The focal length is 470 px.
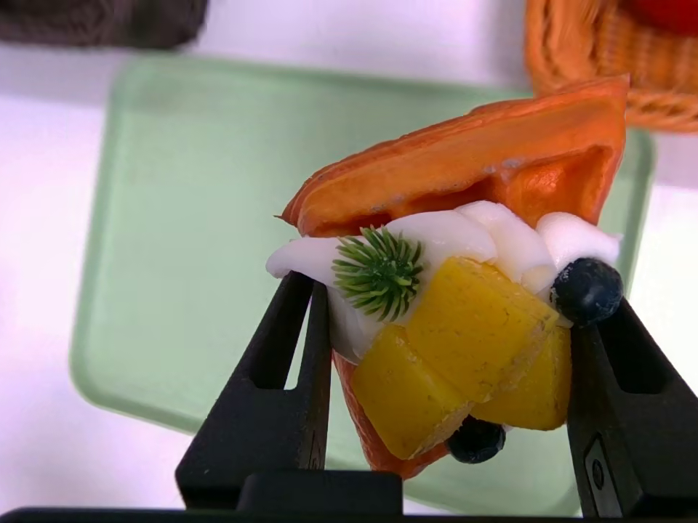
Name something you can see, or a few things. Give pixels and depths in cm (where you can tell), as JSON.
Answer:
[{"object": "red apple", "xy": [692, 8]}, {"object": "tart slice", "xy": [466, 319], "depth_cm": 8.9}]

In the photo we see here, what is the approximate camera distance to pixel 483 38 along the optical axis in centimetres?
30.2

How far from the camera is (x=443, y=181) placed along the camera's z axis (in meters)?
0.11

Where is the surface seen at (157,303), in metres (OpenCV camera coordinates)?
(-0.143, 0.032, 0.372)

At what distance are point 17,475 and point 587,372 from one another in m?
0.48

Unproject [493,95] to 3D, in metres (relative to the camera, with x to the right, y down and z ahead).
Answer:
(0.092, -0.106, 0.294)

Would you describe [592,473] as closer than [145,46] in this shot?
Yes

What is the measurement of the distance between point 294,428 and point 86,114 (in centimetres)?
40.3

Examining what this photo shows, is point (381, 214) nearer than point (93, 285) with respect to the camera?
Yes

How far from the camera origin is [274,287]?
13.49 inches

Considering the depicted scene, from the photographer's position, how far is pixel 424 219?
0.10m

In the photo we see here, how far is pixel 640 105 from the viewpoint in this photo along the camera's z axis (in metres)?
0.20

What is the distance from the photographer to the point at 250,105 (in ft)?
1.15

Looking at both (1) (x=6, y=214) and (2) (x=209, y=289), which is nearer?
(2) (x=209, y=289)

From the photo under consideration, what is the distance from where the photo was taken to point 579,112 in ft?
0.34

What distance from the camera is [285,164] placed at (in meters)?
0.34

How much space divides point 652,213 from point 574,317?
232 millimetres

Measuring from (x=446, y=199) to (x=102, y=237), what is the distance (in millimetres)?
347
